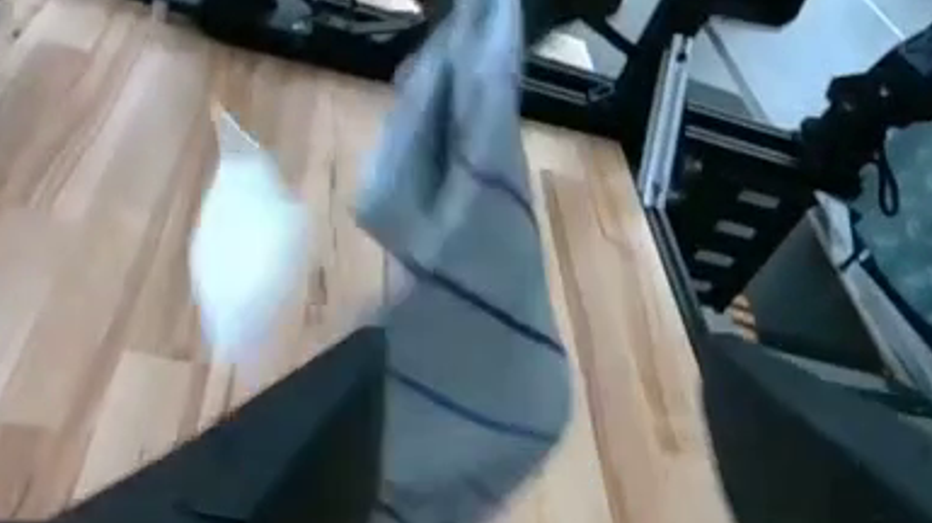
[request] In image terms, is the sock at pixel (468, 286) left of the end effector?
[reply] Yes
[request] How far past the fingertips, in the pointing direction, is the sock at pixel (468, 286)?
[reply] Roughly 4.0 cm
